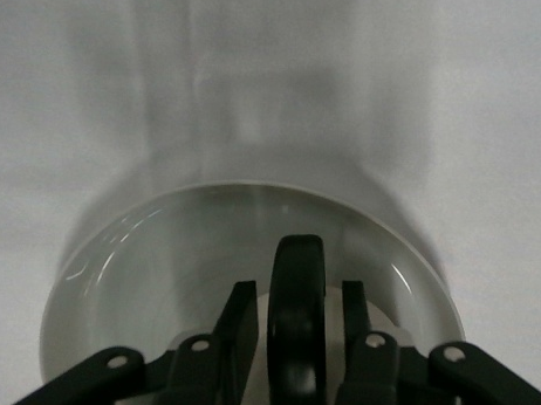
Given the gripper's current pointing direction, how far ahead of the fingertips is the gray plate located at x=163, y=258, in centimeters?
3.5 cm from the fingertips.
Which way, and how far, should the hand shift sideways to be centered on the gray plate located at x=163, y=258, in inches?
From here, 2.4 in left.
